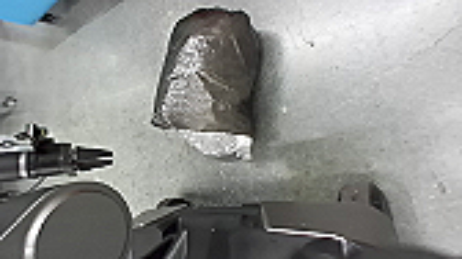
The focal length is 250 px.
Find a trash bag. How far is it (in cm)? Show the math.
Pixel: (202, 106)
Edge pixels: (163, 76), (251, 86)
Size in pixels = sqrt((251 - 163)**2 + (86 - 76)**2) = 89 px
Real size ~ 20.8 cm
Distance from the camera = focal length * real size / size in pixels = 250 * 20.8 / 89 = 58.4 cm
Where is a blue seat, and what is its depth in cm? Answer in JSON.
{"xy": [23, 12], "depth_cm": 128.3}
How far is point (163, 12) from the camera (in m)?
0.929
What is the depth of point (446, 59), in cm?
47.5
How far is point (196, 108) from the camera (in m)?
0.573
